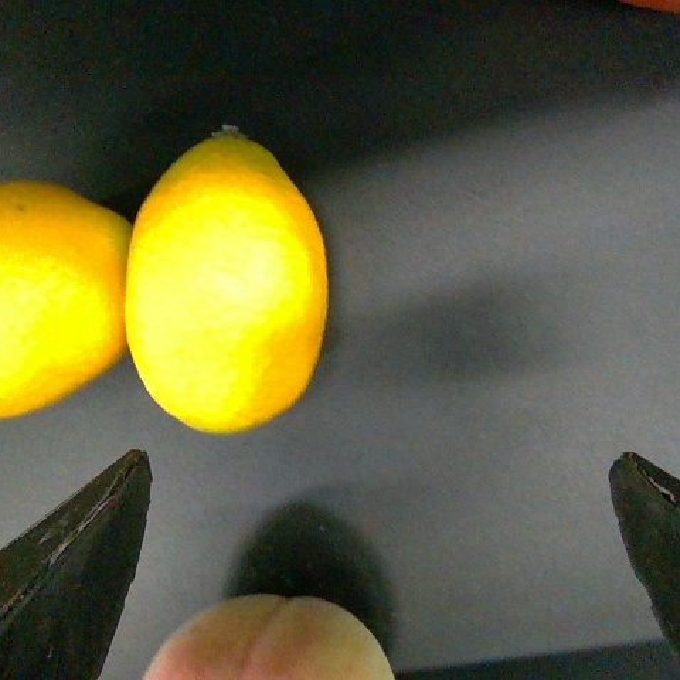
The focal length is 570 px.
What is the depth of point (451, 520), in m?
0.19
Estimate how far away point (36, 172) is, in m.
0.20
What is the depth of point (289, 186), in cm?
15.4
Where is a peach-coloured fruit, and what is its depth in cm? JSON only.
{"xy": [267, 639], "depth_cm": 16.2}
